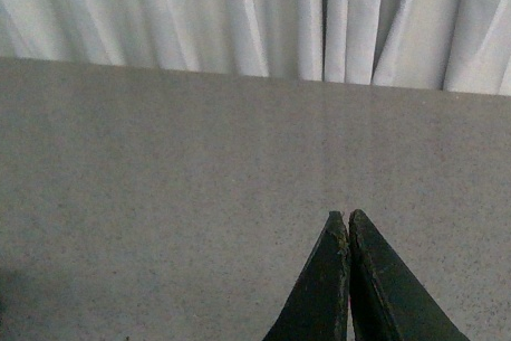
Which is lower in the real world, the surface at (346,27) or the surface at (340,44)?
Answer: surface at (340,44)
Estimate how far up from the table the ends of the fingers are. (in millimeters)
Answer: 238
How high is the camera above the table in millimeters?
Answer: 311
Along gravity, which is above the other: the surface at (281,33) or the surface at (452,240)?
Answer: surface at (281,33)
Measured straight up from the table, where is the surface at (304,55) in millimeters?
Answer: 39
